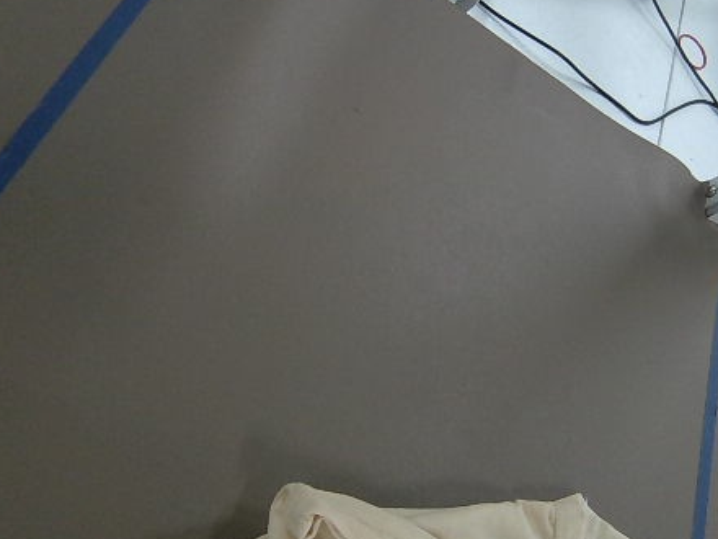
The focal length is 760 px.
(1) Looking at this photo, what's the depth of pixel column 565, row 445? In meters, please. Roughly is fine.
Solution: Roughly 0.40 m.
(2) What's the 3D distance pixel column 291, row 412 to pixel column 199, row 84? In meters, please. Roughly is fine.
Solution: Just about 0.16 m.
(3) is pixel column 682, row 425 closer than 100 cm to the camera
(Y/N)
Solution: Y
